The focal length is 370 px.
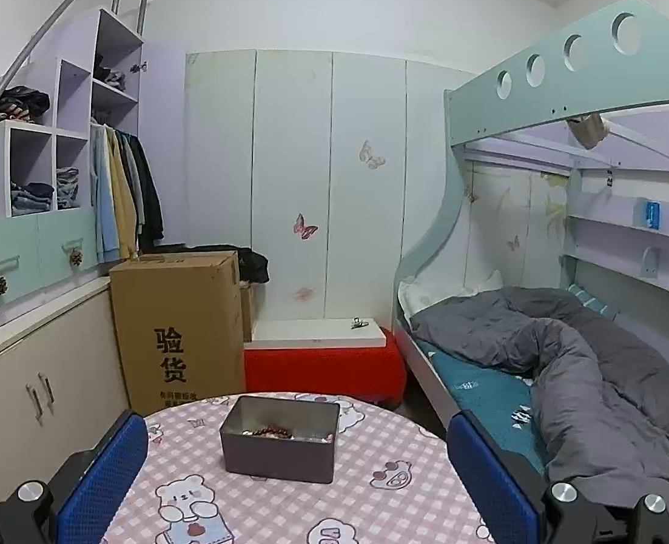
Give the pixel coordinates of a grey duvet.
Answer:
(601,375)

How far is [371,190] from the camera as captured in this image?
1.924m

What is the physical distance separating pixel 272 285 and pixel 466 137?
1256 mm

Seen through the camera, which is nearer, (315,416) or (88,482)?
(88,482)

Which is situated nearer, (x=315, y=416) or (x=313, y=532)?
(x=313, y=532)

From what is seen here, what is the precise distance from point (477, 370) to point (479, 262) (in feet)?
2.889

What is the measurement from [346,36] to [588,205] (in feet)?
5.522

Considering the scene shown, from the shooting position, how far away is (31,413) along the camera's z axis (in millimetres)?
682

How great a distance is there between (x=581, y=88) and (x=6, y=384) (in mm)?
1718

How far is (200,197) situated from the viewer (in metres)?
1.831

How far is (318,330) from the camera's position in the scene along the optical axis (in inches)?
73.17

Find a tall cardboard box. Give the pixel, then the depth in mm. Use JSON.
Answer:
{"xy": [179, 333], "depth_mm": 1237}

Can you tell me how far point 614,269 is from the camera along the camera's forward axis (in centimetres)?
160.0

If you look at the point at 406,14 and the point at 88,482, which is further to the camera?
the point at 406,14

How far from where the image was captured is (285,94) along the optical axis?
1778 mm

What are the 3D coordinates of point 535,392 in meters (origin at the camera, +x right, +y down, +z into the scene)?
(0.694, 0.386, 1.094)

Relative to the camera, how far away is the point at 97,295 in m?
1.115

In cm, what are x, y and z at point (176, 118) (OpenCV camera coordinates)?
(-76.7, -79.3, 165.9)

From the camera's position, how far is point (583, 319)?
1.353m

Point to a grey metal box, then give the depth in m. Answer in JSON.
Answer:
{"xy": [279, 448], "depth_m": 0.408}
